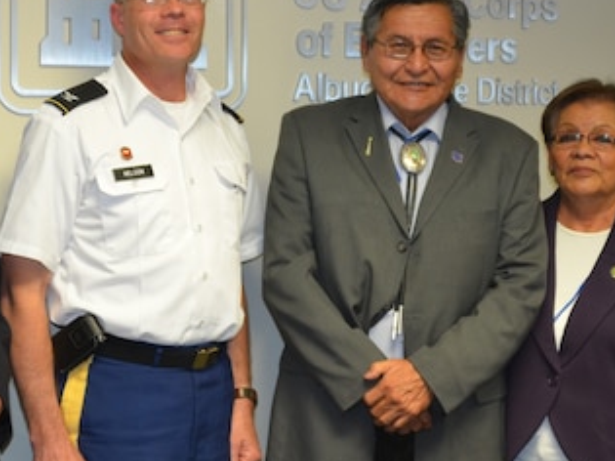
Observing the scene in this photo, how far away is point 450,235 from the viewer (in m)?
2.72

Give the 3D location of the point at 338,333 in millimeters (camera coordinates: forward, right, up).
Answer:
(2616, 69, -227)

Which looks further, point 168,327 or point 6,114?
point 6,114

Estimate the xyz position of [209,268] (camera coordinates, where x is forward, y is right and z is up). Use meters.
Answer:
(2.71, -0.22, -0.09)

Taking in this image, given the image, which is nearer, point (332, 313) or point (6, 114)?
point (332, 313)

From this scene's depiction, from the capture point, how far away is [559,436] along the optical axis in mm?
2671

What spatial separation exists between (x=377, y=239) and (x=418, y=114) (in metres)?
0.34

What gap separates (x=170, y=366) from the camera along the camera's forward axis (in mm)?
2686

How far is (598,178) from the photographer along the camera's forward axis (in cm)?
276

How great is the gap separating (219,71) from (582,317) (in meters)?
1.31

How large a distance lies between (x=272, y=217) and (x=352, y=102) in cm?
36

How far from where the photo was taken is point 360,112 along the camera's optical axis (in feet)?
9.34

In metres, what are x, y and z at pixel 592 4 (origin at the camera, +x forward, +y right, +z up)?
(3.88, 0.94, 0.74)

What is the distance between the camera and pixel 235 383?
115 inches

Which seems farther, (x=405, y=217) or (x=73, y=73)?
(x=73, y=73)

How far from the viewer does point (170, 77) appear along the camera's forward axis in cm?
279

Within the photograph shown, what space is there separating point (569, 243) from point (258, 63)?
3.66ft

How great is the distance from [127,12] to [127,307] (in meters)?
0.69

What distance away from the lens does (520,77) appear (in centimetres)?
380

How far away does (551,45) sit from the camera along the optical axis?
3.83 metres

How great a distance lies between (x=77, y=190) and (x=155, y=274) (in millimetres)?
258
